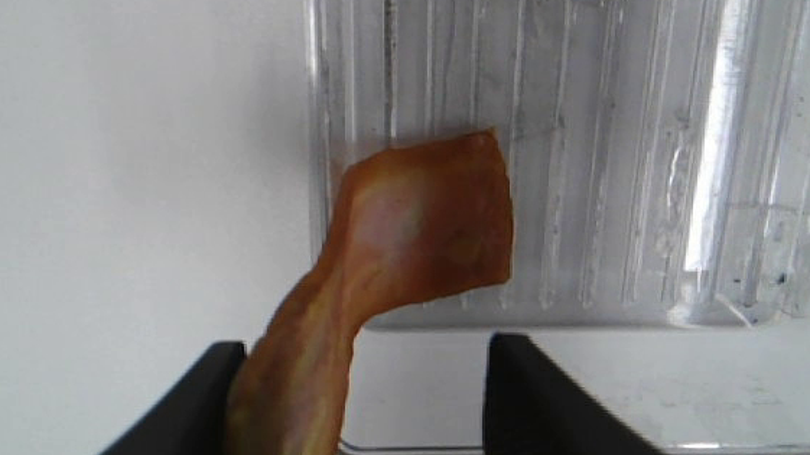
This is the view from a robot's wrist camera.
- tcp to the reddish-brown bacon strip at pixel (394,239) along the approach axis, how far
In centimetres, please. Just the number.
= 6.8
